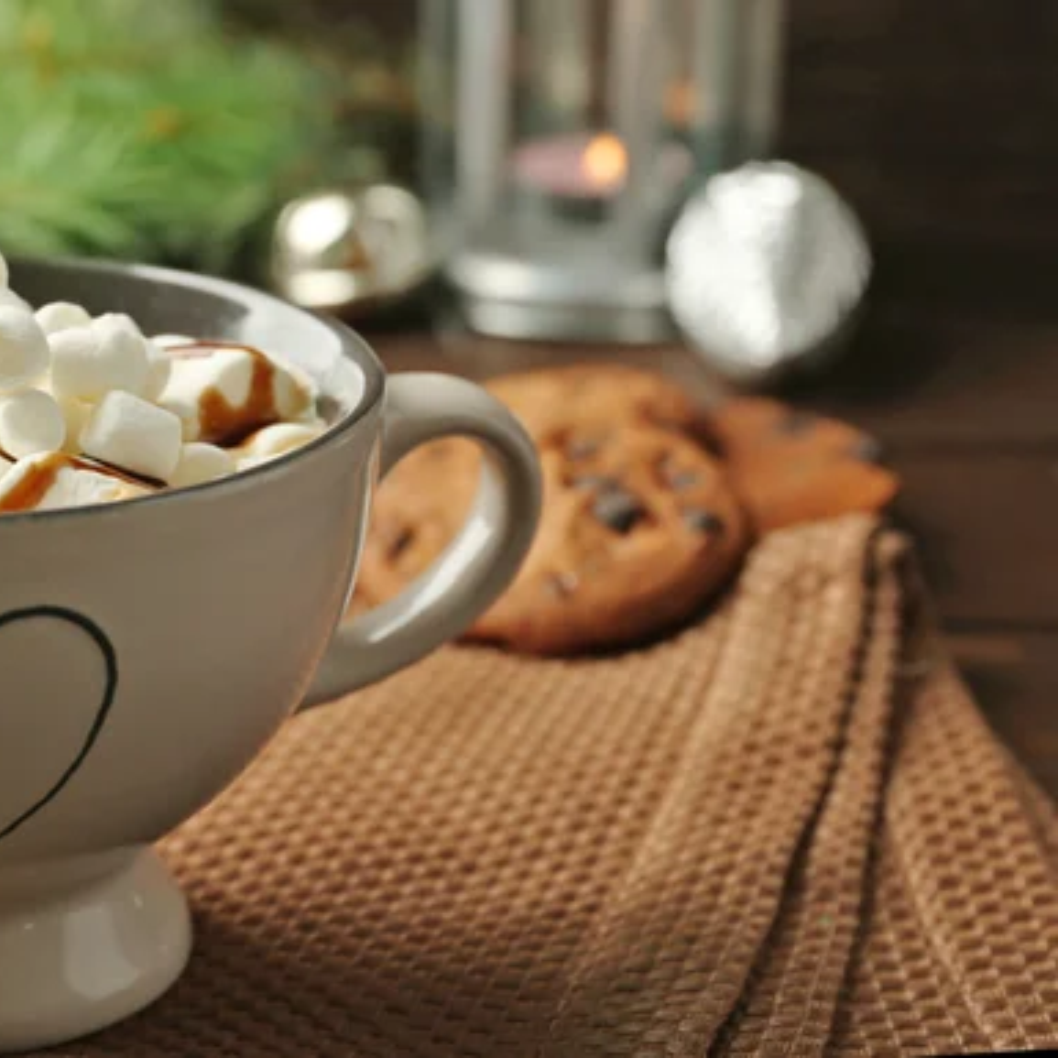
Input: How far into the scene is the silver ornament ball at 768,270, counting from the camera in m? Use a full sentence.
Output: The camera's distance to the silver ornament ball at 768,270 comes out to 0.782m.
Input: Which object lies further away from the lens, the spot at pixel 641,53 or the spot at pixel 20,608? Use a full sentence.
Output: Of the spot at pixel 641,53 and the spot at pixel 20,608, the camera is farther from the spot at pixel 641,53.
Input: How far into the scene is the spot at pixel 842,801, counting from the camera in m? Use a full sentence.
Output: Along the camera's viewing axis, the spot at pixel 842,801 is 0.552m out.
